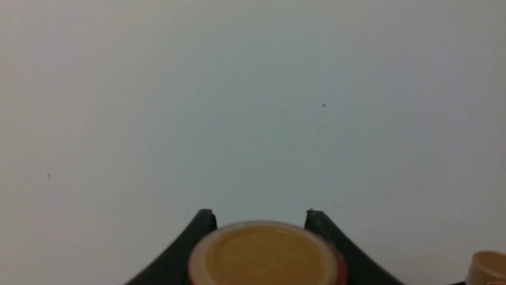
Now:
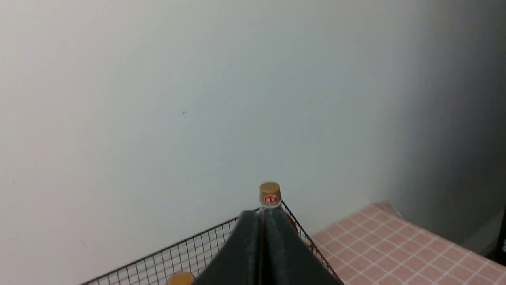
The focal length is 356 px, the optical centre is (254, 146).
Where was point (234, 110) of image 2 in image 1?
[391, 109]
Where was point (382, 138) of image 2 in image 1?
out of view
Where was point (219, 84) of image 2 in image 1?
[375, 62]
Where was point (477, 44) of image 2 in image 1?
out of view
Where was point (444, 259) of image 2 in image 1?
out of view
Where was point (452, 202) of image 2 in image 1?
out of view
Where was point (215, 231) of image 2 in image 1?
out of view
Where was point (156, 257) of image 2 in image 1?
out of view
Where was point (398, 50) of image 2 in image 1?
out of view
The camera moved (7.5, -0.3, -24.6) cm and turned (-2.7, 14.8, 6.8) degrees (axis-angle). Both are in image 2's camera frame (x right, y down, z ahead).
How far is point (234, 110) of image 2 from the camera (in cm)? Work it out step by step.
Same point in image 1: (391, 109)
Lens distortion: small
Corrected for the turn = (391, 109) rotated by (2.7, -14.8, -6.8) degrees = (288, 85)
Shift in x = 288 - 234 = 54 px
Pixels from centre = 288 - 254 = 34 px
Depth = (focal length × move right - pixels from centre × move ahead) / shift = (356 × 7.5 - 34 × (-24.6)) / 54 = (2670 - (-836.4)) / 54 = 3506.4 / 54 = 64.9 cm
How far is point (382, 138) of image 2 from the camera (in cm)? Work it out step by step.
Same point in image 1: out of view, so can't triangulate
Depth ≈ 94.8 cm
